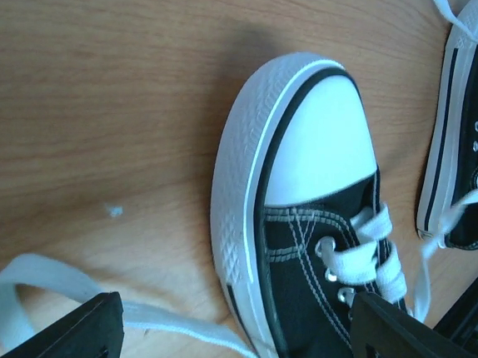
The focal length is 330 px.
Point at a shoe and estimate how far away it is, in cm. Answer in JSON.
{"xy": [301, 225], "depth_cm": 12.9}
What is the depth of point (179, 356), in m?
0.142
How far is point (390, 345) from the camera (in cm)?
7.1
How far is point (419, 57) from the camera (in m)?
0.270
